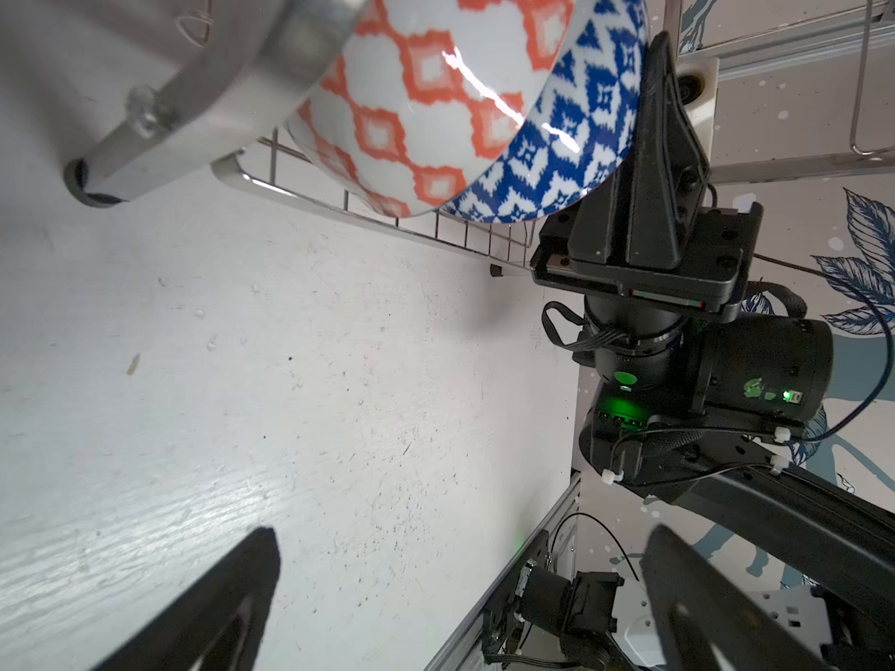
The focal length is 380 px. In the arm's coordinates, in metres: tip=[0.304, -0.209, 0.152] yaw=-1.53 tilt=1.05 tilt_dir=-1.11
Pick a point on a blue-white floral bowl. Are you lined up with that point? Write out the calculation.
Blue-white floral bowl: at (567, 150)
Going straight down, the gripper lands at: (186, 432)
Error right in the image ≈ 0.061 m
Error up in the image ≈ 0.104 m
Image right, in the arm's axes = (cos(yaw), sin(yaw)) = (cos(-1.53), sin(-1.53)) = (0.041, -0.999)
Image up, in the arm's axes = (-sin(yaw), cos(yaw)) = (0.999, 0.041)
Move = error right × image right + error up × image up = 0.061 × (0.041, -0.999) + 0.104 × (0.999, 0.041) = (0.106, -0.057) m
New position = tip + move = (0.304, -0.209) + (0.106, -0.057) = (0.410, -0.266) m
Length of the move = √(0.106² + (-0.057)²) = 0.120 m
Lined up (within 0.02 m)? 0.120 ≥ 0.02, so no
